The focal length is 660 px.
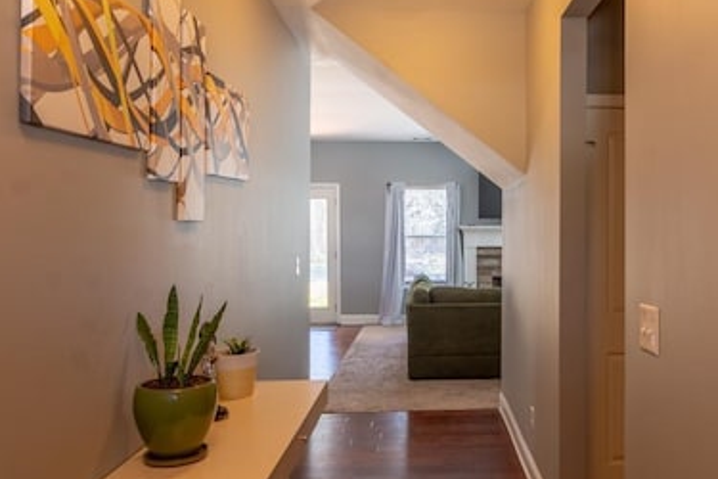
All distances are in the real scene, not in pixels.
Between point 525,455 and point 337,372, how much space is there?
2.81 metres

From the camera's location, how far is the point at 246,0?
312 cm

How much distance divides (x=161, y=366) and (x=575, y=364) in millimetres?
1845

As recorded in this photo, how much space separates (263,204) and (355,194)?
626 centimetres

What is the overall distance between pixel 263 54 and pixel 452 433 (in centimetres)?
272

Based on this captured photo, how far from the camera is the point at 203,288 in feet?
8.30

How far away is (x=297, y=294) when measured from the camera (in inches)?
170

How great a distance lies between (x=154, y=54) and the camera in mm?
1884

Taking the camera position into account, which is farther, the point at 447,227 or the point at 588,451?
the point at 447,227

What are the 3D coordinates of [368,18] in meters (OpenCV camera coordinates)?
(0.06, -1.36, 3.97)

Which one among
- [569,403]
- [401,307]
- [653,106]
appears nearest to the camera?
[653,106]

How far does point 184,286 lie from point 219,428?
1.70ft

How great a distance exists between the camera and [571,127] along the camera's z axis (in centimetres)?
290

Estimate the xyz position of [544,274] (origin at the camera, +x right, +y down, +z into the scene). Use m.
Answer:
(0.92, 0.17, 3.34)

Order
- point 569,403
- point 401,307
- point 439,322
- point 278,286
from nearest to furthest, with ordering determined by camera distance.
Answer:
point 569,403 < point 278,286 < point 439,322 < point 401,307

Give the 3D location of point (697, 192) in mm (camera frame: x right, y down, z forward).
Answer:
(721, -103, 1446)

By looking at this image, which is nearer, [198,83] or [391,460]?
[198,83]

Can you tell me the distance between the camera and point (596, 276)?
3.14m

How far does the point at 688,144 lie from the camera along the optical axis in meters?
1.49

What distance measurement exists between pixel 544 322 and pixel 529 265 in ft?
1.89

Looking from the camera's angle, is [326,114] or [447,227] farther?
[447,227]

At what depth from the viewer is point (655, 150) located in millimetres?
1700

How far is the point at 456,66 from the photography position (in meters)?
4.00
